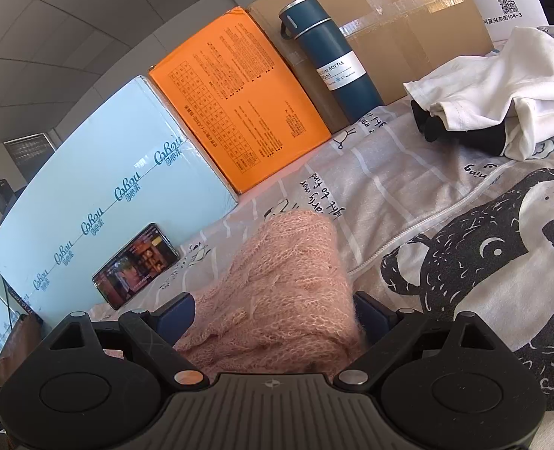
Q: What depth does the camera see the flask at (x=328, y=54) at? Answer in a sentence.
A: The z-distance from the camera to the flask at (x=328, y=54) is 338 millimetres.
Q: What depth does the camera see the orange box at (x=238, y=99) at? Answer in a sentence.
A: The z-distance from the camera to the orange box at (x=238, y=99) is 432 millimetres.
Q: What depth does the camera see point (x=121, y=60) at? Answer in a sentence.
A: The z-distance from the camera to point (x=121, y=60) is 3114 millimetres.
